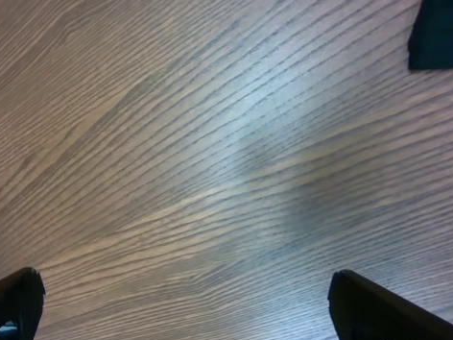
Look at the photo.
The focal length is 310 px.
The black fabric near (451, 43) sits 215 mm from the camera.
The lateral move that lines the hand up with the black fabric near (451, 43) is 184 mm to the right.
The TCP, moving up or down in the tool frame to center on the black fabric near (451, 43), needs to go 63 mm up.
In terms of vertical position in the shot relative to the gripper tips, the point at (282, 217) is further up.
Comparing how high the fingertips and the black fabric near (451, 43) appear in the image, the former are lower.
